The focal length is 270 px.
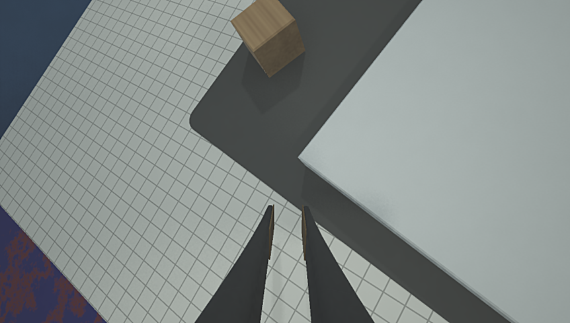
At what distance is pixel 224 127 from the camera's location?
0.180 metres

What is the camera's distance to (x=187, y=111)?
19.3cm

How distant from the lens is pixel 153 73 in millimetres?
212

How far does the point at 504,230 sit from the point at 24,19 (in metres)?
0.532

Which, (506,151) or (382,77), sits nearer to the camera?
(506,151)

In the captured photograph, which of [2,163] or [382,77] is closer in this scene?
[382,77]

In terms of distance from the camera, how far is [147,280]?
17.0 centimetres

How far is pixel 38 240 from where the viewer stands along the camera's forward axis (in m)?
0.204

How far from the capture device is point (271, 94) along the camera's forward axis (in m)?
0.176

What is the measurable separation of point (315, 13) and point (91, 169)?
0.666 ft

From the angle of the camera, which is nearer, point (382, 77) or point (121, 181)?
point (382, 77)

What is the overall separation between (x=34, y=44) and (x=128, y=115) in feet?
0.970

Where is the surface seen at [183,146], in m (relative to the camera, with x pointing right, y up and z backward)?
(-0.071, 0.011, -0.187)

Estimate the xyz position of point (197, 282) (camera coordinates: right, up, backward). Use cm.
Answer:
(-5.3, -7.3, -16.1)

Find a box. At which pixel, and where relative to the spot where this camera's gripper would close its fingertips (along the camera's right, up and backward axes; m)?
[468, 148], offset (0.080, 0.035, 0.021)

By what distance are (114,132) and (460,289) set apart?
0.804 ft

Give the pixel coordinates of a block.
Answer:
(269,34)

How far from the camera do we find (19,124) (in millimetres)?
243

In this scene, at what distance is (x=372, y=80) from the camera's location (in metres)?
0.137
